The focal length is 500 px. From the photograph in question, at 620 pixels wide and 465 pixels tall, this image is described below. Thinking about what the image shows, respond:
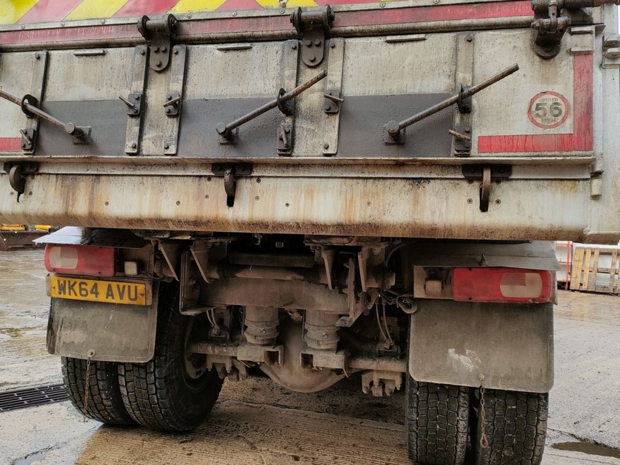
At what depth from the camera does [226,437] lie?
3058mm

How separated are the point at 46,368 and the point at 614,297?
11.8 metres

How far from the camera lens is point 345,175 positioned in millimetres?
1905

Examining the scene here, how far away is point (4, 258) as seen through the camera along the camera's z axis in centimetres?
1371

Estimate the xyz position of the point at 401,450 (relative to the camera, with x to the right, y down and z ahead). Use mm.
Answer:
(541, 1289, 2972)

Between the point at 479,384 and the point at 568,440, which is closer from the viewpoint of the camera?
the point at 479,384

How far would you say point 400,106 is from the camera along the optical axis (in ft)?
6.23

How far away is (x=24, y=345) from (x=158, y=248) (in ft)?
11.3

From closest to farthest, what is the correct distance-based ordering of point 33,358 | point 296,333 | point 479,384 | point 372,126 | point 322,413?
point 372,126, point 479,384, point 296,333, point 322,413, point 33,358

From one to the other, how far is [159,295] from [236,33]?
1527mm

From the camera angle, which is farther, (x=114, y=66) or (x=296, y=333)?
(x=296, y=333)

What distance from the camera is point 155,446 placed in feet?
9.45

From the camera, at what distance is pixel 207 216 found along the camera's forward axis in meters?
2.00

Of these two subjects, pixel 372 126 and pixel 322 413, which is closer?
pixel 372 126

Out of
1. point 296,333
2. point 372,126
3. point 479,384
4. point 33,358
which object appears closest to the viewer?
point 372,126

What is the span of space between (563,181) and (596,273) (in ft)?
39.3

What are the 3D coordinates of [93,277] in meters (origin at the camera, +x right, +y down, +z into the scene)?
(-1.17, 0.25, 2.69)

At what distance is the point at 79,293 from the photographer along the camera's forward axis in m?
2.70

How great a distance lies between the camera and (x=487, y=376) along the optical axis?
91.3 inches

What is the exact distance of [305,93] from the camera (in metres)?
1.97

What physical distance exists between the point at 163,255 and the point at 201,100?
0.84 metres

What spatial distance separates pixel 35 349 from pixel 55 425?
2121mm

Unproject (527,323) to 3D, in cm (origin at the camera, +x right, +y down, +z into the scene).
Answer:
(100, 42, 232)
